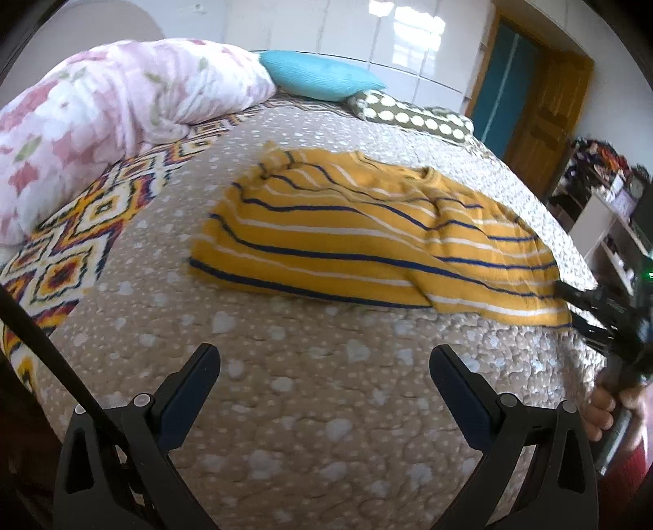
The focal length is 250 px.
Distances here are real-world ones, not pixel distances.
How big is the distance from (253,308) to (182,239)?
110 millimetres

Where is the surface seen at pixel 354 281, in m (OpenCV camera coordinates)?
(0.022, 0.006, 0.188)

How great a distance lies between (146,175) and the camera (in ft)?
0.962

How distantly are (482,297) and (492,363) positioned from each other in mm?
60

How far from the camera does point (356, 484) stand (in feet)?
0.340

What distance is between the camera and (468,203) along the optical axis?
0.852ft

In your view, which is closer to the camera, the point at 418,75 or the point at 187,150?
the point at 187,150

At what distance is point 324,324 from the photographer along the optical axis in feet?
0.592

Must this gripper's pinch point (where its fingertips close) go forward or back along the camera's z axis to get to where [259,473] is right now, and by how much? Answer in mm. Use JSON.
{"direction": "back", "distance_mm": 31}

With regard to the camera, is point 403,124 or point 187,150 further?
point 403,124

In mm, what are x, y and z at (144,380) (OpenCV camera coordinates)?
(-109, 65, 113)

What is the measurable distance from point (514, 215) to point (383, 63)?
2.038 meters

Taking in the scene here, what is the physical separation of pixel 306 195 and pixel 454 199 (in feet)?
0.560

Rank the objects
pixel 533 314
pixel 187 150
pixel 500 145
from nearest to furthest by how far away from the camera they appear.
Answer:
pixel 533 314 → pixel 187 150 → pixel 500 145

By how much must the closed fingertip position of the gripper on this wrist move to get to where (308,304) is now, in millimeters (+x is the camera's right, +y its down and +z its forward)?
(-12, -11, 60)

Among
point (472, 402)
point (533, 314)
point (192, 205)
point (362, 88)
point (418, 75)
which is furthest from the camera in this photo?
point (418, 75)

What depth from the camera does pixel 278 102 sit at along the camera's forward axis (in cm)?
75.2

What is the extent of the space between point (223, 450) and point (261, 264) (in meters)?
0.130

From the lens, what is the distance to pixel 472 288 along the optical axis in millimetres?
178

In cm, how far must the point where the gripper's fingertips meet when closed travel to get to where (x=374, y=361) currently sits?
5.5

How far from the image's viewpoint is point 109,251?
0.627 feet

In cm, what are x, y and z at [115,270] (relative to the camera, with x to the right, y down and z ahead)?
(-19.2, -0.3, 17.0)

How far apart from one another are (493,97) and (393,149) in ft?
10.148

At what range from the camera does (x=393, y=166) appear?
38.0 centimetres

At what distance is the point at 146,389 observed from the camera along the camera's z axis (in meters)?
0.110

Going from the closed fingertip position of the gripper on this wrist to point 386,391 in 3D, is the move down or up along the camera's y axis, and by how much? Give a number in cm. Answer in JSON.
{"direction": "down", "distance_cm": 4.4}

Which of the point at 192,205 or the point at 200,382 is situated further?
the point at 192,205
